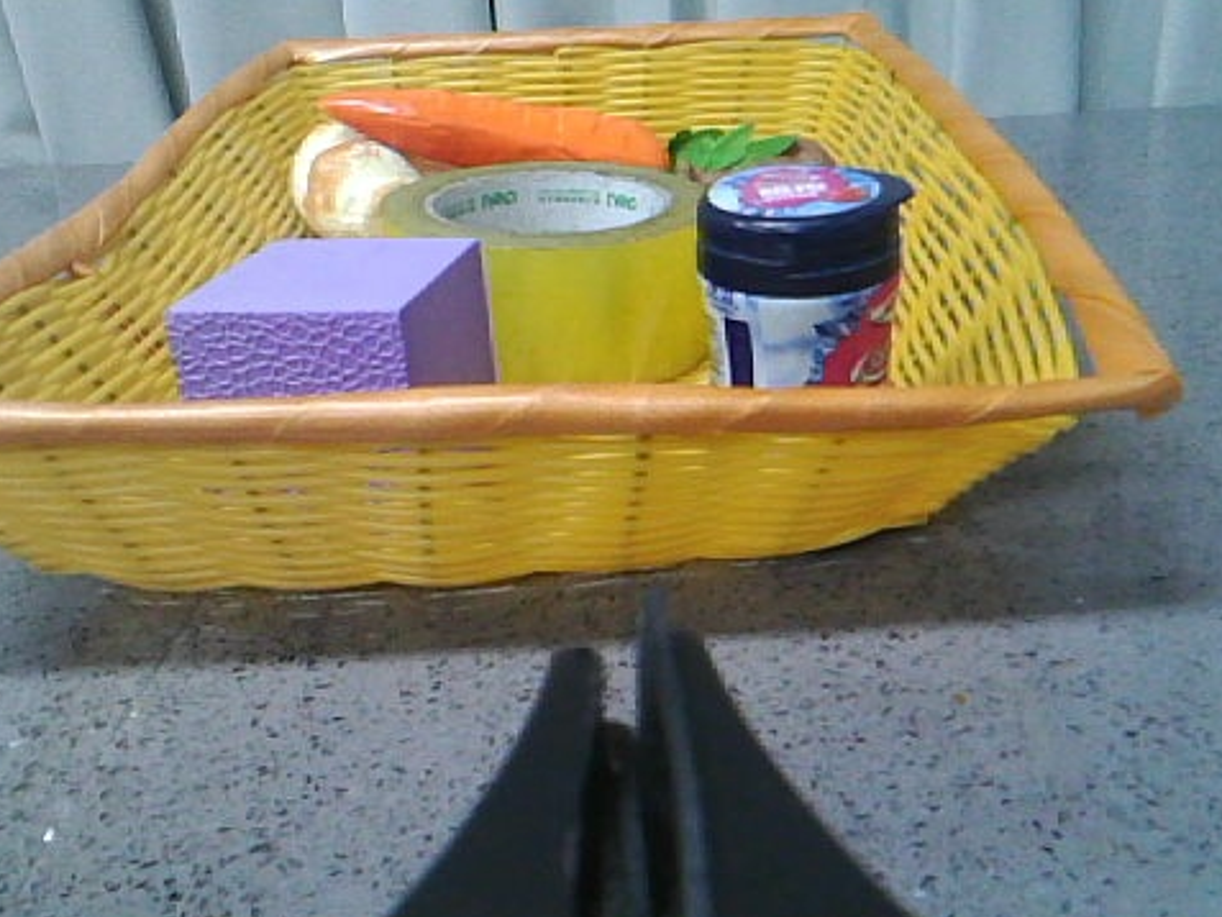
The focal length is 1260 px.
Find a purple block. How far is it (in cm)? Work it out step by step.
Location: (303, 318)
Edges: (167, 326), (484, 304)
Size in the image = √((484 - 167)² + (326 - 304)²) = 318 px
Actual size ≈ 7.9 cm
Distance from the camera = focal length · actual size / size in the image = 1260 · 7.9 / 318 = 31.3 cm
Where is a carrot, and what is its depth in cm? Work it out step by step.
Location: (447, 126)
Edges: (351, 126), (649, 130)
Size in the image = √((649 - 351)² + (130 - 126)²) = 298 px
Actual size ≈ 12.1 cm
Distance from the camera = focal length · actual size / size in the image = 1260 · 12.1 / 298 = 51.2 cm
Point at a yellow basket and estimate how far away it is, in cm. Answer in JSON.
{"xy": [106, 446], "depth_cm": 25.2}
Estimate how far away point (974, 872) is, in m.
0.217
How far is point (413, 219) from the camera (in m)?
0.394
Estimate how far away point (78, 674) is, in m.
0.287
